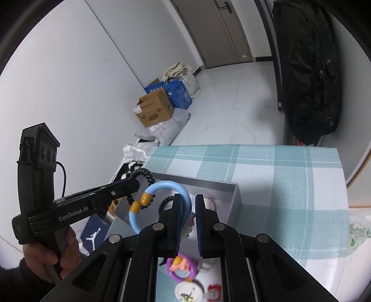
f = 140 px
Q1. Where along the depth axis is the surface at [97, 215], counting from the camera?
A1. 76.2 cm

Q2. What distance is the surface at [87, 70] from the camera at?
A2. 68.8 cm

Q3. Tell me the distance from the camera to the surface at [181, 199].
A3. 10.7 cm

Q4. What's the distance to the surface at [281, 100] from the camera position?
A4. 77.4 cm

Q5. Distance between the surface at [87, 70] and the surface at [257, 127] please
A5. 128.5 cm

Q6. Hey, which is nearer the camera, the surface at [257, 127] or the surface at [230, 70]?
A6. the surface at [257, 127]

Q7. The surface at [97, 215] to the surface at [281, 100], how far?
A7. 148.1 cm

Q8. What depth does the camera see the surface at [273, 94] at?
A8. 98.8 cm

